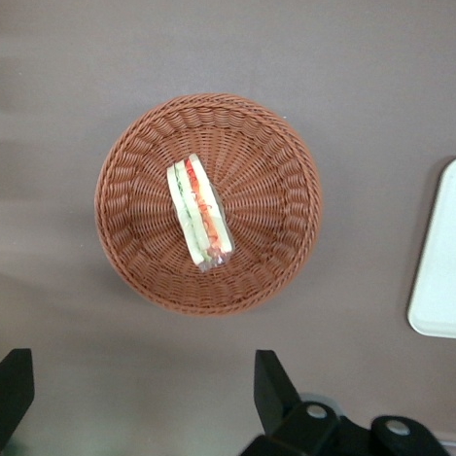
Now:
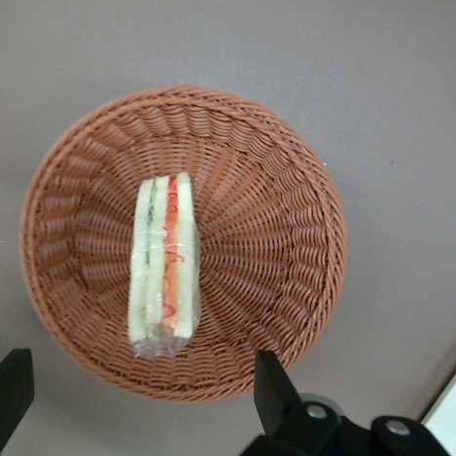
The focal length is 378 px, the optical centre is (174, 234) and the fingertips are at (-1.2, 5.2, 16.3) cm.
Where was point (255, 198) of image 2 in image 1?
[245, 156]
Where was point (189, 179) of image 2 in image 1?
[197, 157]
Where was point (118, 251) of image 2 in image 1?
[164, 223]
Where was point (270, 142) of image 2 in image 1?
[242, 114]
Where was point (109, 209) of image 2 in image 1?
[149, 196]
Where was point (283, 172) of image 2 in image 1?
[257, 131]
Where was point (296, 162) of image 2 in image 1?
[263, 122]
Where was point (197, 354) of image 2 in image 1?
[242, 277]
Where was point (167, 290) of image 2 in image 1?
[207, 227]
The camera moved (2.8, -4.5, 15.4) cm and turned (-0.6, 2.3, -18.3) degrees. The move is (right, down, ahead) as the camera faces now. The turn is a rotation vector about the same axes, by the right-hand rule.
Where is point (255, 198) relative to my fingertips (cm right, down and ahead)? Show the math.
Same point in image 1: (245, 156)
Lens distortion: small
Without the rotation = (245, 156) rotated by (0.6, -2.3, 18.3) degrees = (251, 176)
Disparity in y = 176 - 198 = -22 px
Pixels from centre = 176 - 234 = -58 px
Depth = (focal length * move down - pixels from centre * move ahead) / disparity = (378 * (-4.5) - (-58) * 15.4) / (-22) = (-1701 - (-893.2)) / (-22) = -807.8 / (-22) = 36.7 cm
Right of the camera = (x - centre x) * depth / focal length = (255 - 174) * 36.7 / 378 = 7.9 cm
Down from the camera = (y - centre y) * depth / focal length = (198 - 234) * 36.7 / 378 = -3.5 cm
Offset = (right, down, depth) - fingertips = (7.9, -3.5, 36.7) - (-1.2, 5.2, 16.3) = (9.1, -8.7, 20.4) cm
Is that point where the fingertips would close? no
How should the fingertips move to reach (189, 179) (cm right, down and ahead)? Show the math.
Same point in image 1: (197, 157)
Lens distortion: small
Without the rotation = (197, 157) rotated by (0.6, -2.3, 18.3) degrees = (206, 162)
Disparity in x = 206 - 189 = 17 px
Pixels from centre = 206 - 174 = 32 px
Depth = (focal length * move right - pixels from centre * move ahead) / disparity = (378 * 2.8 - 32 * 15.4) / 17 = (1058.4 - 492.8) / 17 = 565.6 / 17 = 33.3 cm
Right of the camera = (x - centre x) * depth / focal length = (189 - 174) * 33.3 / 378 = 1.3 cm
Down from the camera = (y - centre y) * depth / focal length = (179 - 234) * 33.3 / 378 = -4.8 cm
Offset = (right, down, depth) - fingertips = (1.3, -4.8, 33.3) - (-1.2, 5.2, 16.3) = (2.5, -10.0, 17.0) cm
Is that point where the fingertips would close? no
